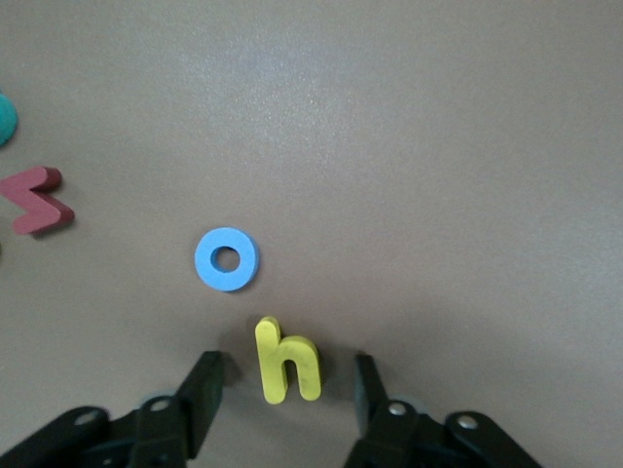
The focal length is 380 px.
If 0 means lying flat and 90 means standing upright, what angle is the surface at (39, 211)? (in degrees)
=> roughly 1°
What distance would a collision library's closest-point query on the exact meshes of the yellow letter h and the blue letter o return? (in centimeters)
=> roughly 1.5 cm
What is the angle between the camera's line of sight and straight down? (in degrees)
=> roughly 4°
